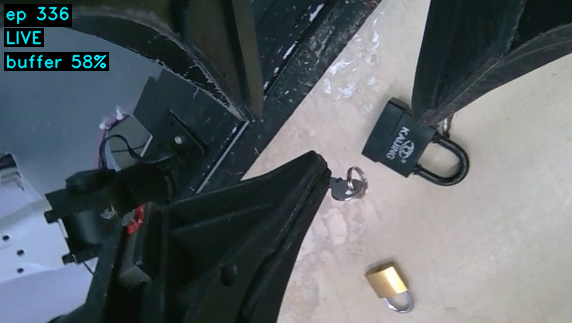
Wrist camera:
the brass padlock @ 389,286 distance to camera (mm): 404
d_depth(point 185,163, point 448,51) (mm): 404
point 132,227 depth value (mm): 180
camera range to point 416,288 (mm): 401
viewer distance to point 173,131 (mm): 500
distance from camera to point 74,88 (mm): 574
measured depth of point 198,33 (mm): 77
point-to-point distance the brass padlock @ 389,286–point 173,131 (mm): 307
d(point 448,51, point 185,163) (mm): 438
